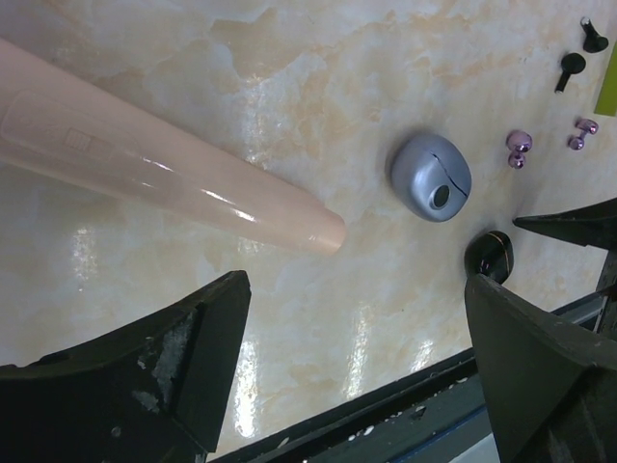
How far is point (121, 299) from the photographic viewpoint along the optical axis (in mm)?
202

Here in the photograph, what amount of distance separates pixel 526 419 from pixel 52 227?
0.18 meters

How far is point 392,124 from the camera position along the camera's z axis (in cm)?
24.7

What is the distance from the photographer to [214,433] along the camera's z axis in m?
0.12

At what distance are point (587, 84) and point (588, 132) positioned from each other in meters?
0.04

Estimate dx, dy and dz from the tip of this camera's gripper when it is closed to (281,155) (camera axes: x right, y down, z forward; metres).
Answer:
(-0.030, -0.058, 0.069)

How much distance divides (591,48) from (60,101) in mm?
377

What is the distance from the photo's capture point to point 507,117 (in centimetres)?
30.2

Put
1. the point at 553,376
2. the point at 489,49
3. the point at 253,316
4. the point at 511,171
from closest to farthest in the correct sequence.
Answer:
the point at 553,376
the point at 253,316
the point at 489,49
the point at 511,171

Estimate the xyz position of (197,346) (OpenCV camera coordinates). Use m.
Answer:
(-0.027, 0.028, 0.106)

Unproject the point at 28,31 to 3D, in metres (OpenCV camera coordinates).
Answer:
(-0.094, -0.068, 0.151)

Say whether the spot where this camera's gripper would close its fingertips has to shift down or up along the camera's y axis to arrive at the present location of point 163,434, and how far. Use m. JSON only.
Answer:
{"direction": "down", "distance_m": 0.023}

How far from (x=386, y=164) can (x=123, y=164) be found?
0.15m

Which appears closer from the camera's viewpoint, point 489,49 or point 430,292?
point 489,49

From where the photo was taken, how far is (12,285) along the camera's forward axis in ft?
0.58

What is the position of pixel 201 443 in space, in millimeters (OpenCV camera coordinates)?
(-27, 55, 110)

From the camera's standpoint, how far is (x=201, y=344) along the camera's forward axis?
10.8cm

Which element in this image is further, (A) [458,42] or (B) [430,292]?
(B) [430,292]

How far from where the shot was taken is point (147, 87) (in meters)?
0.17

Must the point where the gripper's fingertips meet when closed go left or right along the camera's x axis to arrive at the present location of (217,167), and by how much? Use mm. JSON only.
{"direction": "left", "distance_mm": 53}

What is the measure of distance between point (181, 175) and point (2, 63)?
0.06m

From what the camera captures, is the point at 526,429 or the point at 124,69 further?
the point at 124,69

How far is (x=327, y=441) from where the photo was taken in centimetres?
33.1

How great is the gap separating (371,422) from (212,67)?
0.993ft

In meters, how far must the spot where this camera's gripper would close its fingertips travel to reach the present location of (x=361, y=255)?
0.13

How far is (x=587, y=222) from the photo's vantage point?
11.56 inches

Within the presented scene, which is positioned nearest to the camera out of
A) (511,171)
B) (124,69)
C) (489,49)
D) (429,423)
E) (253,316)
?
(124,69)
